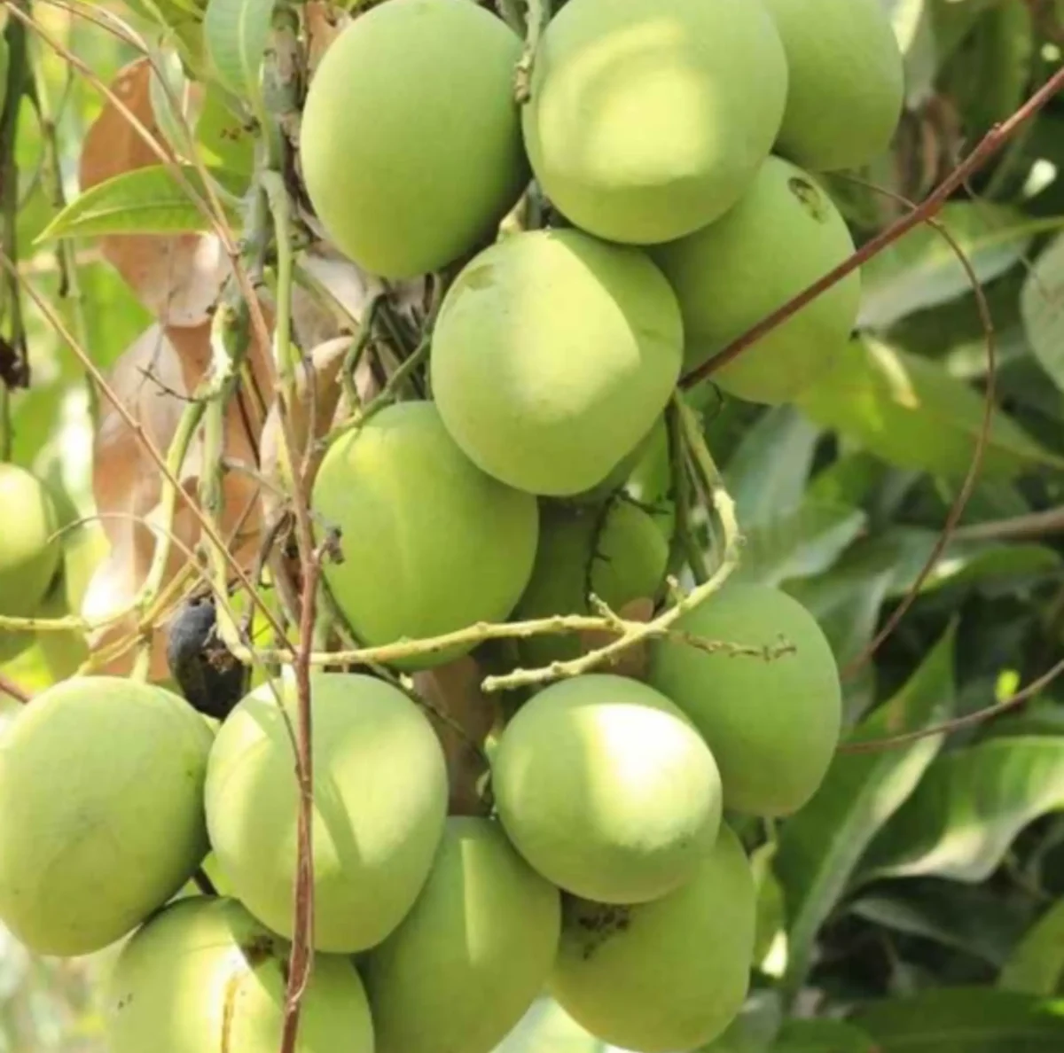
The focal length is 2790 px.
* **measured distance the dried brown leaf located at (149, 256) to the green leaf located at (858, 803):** 0.381 metres.
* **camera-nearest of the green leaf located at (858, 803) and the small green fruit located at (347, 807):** The small green fruit.
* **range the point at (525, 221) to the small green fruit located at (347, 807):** 0.183 metres.
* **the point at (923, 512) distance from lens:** 1.389 metres.
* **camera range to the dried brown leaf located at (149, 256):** 1.058 metres.
